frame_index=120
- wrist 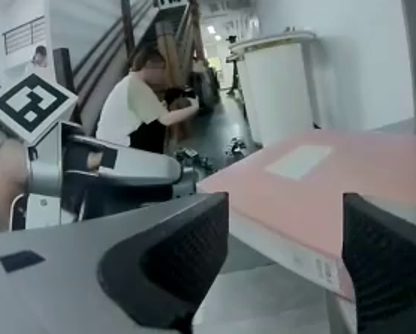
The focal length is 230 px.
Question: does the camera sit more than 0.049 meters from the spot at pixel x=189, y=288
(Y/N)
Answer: Y

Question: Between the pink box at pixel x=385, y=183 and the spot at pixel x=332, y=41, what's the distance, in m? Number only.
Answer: 1.023

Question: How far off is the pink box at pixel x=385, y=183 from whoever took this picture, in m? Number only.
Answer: 0.195

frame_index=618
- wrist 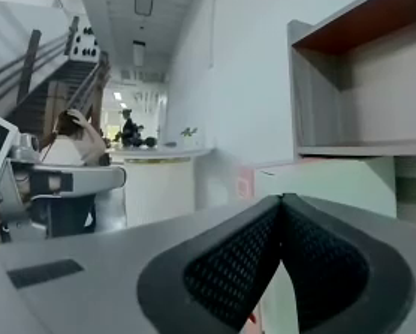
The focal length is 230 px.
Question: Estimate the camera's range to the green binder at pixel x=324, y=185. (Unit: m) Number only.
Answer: 0.255

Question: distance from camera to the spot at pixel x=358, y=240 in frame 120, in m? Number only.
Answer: 0.081

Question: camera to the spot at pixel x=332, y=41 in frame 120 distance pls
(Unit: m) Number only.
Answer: 0.879

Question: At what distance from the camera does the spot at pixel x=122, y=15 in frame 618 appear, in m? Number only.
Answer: 2.826

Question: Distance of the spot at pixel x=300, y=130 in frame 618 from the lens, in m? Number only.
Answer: 0.386

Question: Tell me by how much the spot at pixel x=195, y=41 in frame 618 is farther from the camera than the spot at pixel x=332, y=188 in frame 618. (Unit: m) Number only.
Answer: 1.670

